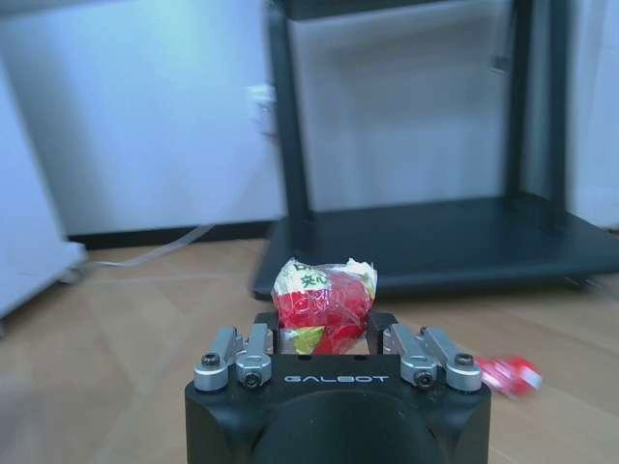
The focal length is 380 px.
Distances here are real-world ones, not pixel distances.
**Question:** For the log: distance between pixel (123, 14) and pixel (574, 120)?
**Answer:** 111.8 centimeters.

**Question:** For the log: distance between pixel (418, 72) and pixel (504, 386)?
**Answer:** 76.5 centimeters.

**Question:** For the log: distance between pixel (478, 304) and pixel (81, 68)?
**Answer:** 116.2 centimeters.

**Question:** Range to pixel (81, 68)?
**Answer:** 103.3 centimeters.

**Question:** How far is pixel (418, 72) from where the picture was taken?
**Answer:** 95.1 centimeters.

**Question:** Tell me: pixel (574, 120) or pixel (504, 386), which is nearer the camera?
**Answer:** Pixel (504, 386).

